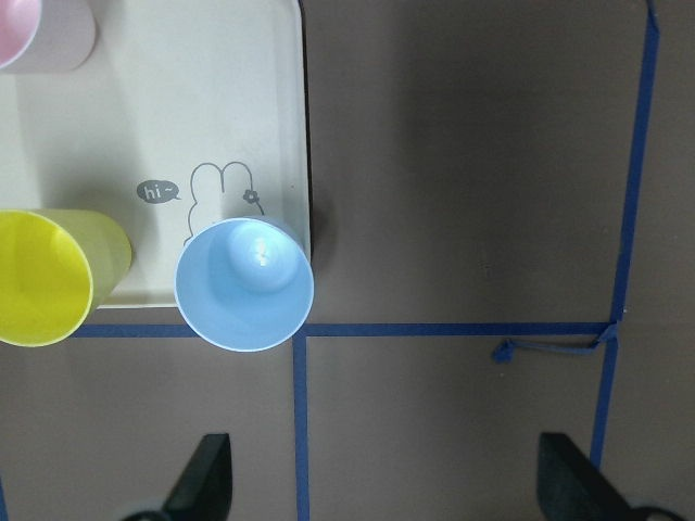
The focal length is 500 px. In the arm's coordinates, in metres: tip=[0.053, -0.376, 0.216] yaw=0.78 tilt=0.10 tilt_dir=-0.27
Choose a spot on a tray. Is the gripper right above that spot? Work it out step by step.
Tray: at (175, 135)
Spot straight below the gripper: (355, 285)
Offset right in the image ≈ -0.118 m
Offset up in the image ≈ 0.108 m
Image right, in the arm's axes = (cos(yaw), sin(yaw)) = (cos(0.78), sin(0.78)) = (0.711, 0.703)
Image up, in the arm's axes = (-sin(yaw), cos(yaw)) = (-0.703, 0.711)
Move = offset right × image right + offset up × image up = -0.118 × (0.711, 0.703) + 0.108 × (-0.703, 0.711) = (-0.160, -0.006) m
New position = tip + move = (0.053, -0.376) + (-0.160, -0.006) = (-0.107, -0.382) m
Distance to move = √((-0.160)² + (-0.006)²) = 0.160 m
Lined up (within 0.02 m)? 0.160 ≥ 0.02, so no
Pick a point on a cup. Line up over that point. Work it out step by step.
Cup: at (63, 257)
Spot straight below the gripper: (355, 285)
Offset right in the image ≈ -0.193 m
Offset up in the image ≈ 0.031 m
Image right, in the arm's axes = (cos(yaw), sin(yaw)) = (cos(0.78), sin(0.78)) = (0.711, 0.703)
Image up, in the arm's axes = (-sin(yaw), cos(yaw)) = (-0.703, 0.711)
Move = offset right × image right + offset up × image up = -0.193 × (0.711, 0.703) + 0.031 × (-0.703, 0.711) = (-0.159, -0.114) m
New position = tip + move = (0.053, -0.376) + (-0.159, -0.114) = (-0.106, -0.490) m
Distance to move = √((-0.159)² + (-0.114)²) = 0.196 m
Already lined up (within 0.02 m)? 0.196 ≥ 0.02, so no
